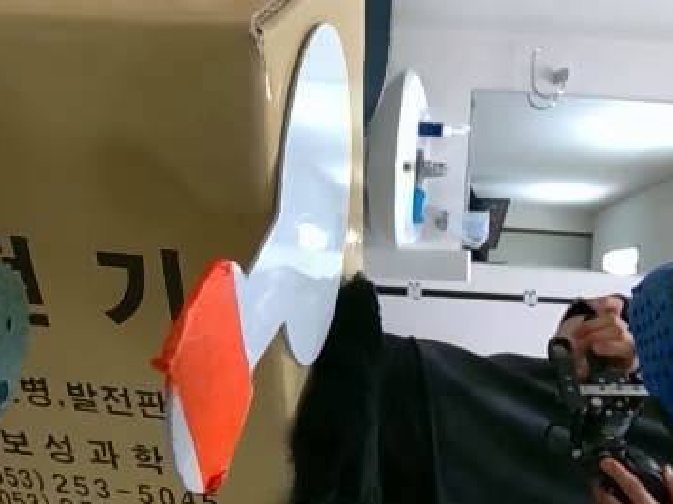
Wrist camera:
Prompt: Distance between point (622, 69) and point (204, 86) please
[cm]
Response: 264.4

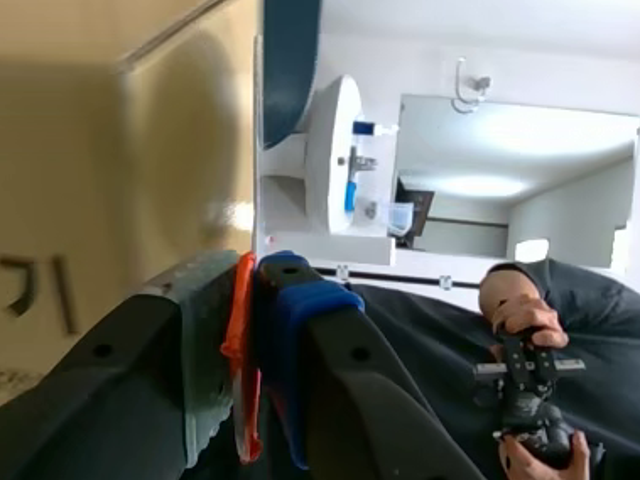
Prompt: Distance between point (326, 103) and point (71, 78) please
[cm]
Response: 220.7

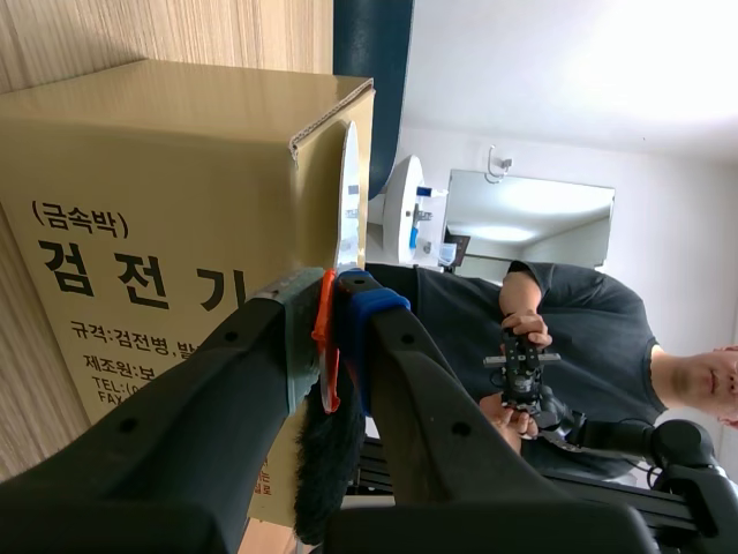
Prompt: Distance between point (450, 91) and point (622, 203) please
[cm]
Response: 113.6

